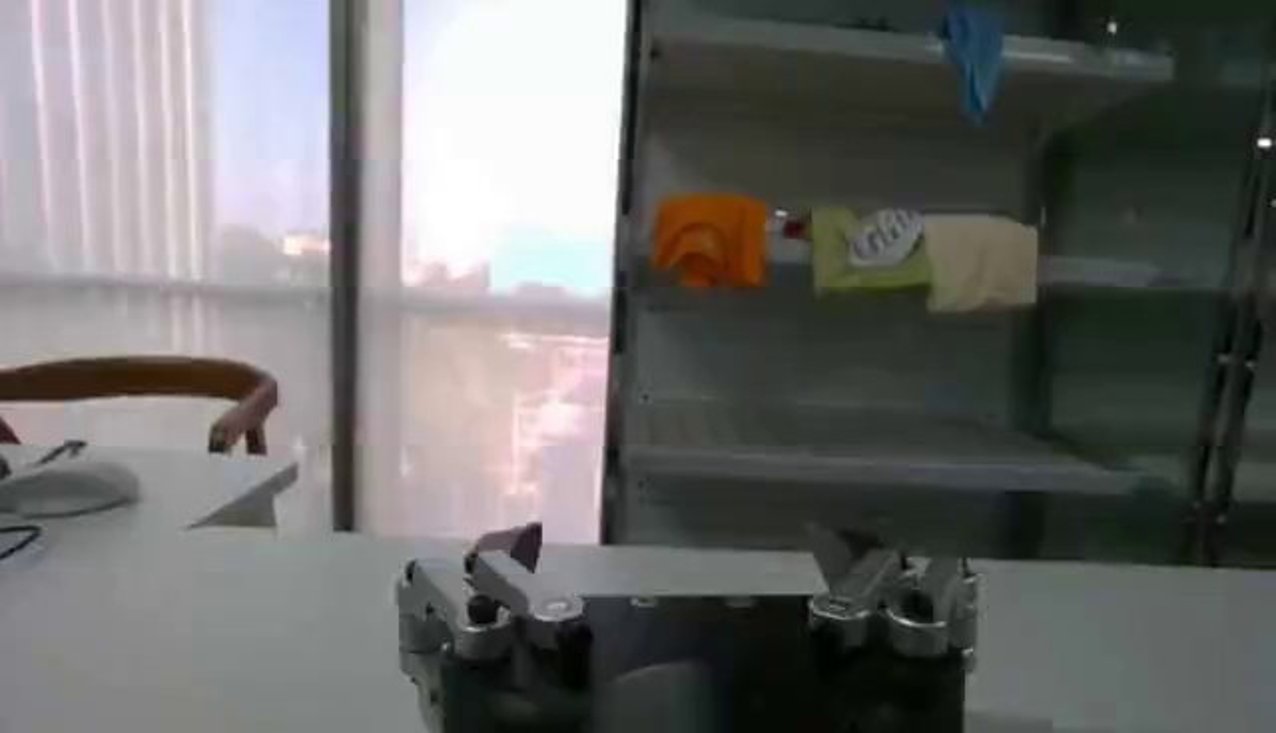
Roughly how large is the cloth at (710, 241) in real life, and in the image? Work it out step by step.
Actual size ≈ 17.2 cm
Opposite edges: (656, 241), (764, 241)
Apparent size = 764 − 656 = 108 px
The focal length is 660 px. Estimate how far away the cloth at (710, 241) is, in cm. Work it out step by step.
Depth = focal length × actual size / apparent size = 660 × 17.2 / 108 = 105.1 cm
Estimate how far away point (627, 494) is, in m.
1.468
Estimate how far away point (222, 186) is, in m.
1.621
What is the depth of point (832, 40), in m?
1.060
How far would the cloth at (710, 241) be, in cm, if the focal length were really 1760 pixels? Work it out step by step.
Depth = focal length × actual size / apparent size = 1760 × 17.2 / 108 = 280.3 cm
